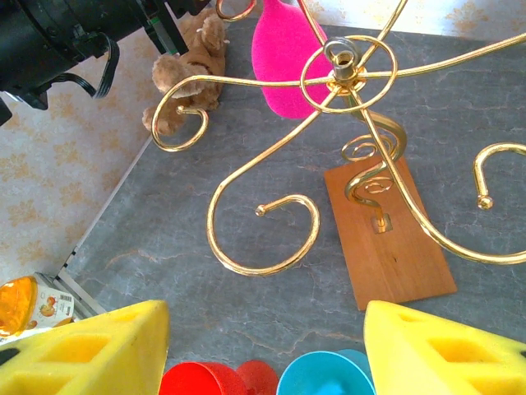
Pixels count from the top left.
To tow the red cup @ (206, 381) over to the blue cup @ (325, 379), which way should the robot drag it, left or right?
Right
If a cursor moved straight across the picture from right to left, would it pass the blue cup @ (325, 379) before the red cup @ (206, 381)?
Yes
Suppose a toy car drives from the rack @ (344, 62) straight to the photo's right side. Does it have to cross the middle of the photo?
No
